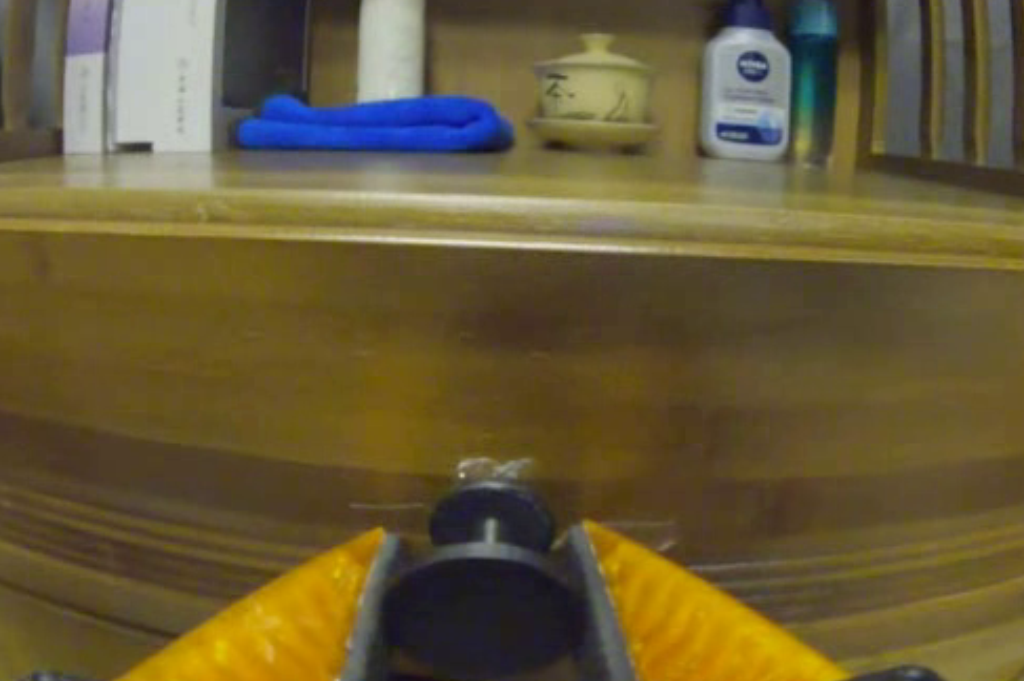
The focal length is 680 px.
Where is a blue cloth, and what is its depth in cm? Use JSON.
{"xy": [434, 125], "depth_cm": 34.0}
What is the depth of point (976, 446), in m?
0.13
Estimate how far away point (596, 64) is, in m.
0.39
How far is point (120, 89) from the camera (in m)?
0.32
